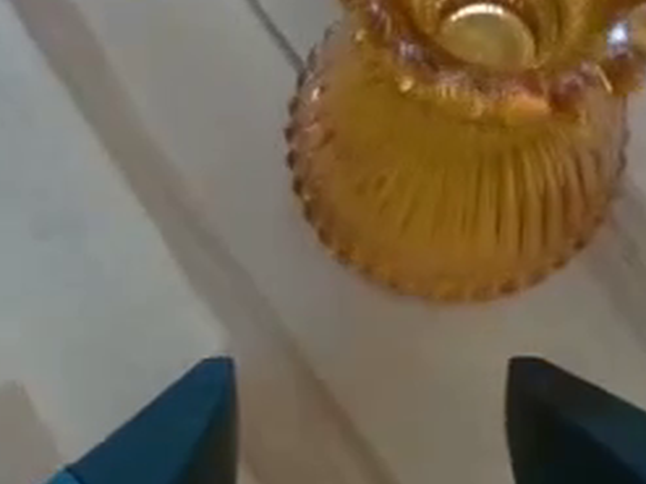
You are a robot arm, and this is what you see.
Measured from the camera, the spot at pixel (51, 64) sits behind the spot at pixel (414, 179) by 5 cm.
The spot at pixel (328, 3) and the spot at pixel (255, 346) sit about 8 cm from each other.
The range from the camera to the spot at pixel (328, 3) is 19 cm.
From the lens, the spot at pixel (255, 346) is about 18 cm away.
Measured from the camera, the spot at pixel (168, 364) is 18 cm away.
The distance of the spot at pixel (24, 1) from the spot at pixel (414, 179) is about 11 cm.
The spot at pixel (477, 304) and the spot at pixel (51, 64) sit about 11 cm from each other.
